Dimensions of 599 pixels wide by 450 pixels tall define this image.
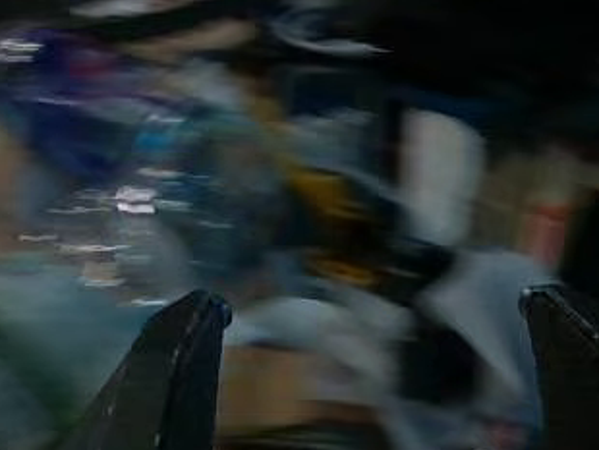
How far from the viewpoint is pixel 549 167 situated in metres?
0.36

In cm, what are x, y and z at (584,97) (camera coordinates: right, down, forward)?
(13.1, -5.9, 35.8)

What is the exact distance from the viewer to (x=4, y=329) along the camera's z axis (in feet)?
0.65

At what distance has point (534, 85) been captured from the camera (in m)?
0.36

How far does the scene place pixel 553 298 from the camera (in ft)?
0.32

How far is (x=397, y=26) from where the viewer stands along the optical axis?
0.35m

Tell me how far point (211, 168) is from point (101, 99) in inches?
2.40

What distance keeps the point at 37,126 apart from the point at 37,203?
1.29 inches

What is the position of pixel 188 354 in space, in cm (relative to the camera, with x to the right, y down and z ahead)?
(-1.2, 1.4, 8.7)

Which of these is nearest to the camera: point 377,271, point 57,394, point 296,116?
point 57,394

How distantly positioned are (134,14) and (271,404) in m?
0.32

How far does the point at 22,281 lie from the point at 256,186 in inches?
4.01

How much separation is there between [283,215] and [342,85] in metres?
0.10

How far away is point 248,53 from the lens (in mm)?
447

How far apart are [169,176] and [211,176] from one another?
15mm

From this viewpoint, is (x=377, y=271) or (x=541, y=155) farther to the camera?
(x=541, y=155)

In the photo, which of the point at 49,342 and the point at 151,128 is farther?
the point at 151,128

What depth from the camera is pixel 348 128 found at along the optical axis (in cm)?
33.0

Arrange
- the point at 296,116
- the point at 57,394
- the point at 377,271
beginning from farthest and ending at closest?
1. the point at 296,116
2. the point at 377,271
3. the point at 57,394

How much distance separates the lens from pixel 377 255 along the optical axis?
0.934 ft

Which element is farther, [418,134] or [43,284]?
[418,134]

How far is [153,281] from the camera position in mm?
270

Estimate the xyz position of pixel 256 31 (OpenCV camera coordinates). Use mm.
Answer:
(-26, -116, 474)
